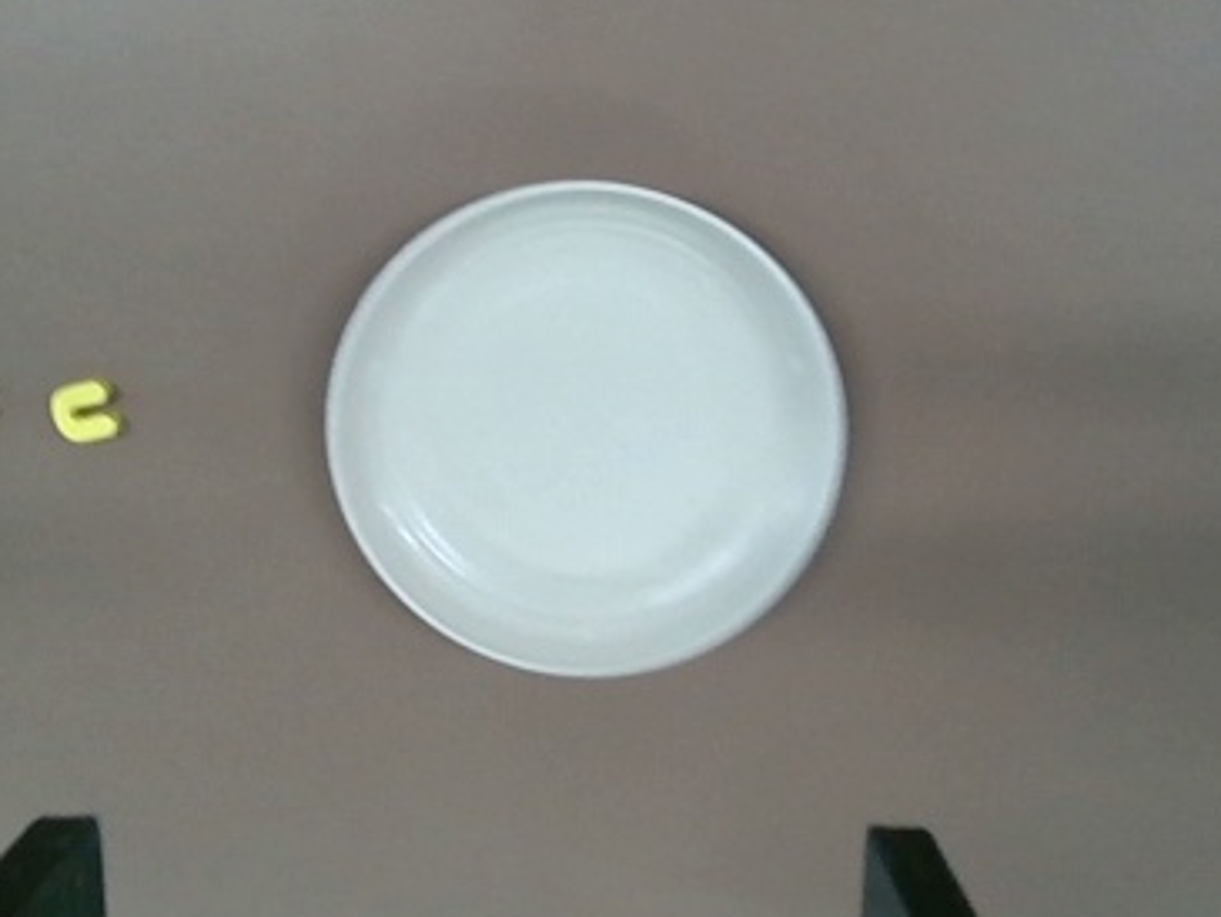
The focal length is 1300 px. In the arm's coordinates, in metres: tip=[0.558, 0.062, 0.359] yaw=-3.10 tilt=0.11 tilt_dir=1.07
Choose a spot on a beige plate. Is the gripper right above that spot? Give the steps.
Beige plate: pixel (587, 430)
Going straight down, the gripper lands at: (597, 342)
Offset right in the picture ≈ -0.004 m
Offset up in the picture ≈ -0.036 m
Picture right, in the arm's axes = (cos(yaw), sin(yaw)) = (cos(-3.10), sin(-3.10)) = (-0.999, -0.042)
Picture up, in the arm's axes = (-sin(yaw), cos(yaw)) = (0.042, -0.999)
Move = offset right * picture right + offset up * picture up = -0.004 * (-0.999, -0.042) + (-0.036) * (0.042, -0.999) = (0.002, 0.036) m
Target = tip + move = (0.558, 0.062) + (0.002, 0.036) = (0.560, 0.098) m
Length of the move = sqrt(0.002^2 + 0.036^2) = 0.036 m
Lined up (within 0.02 m)? 0.036 >= 0.02, so no
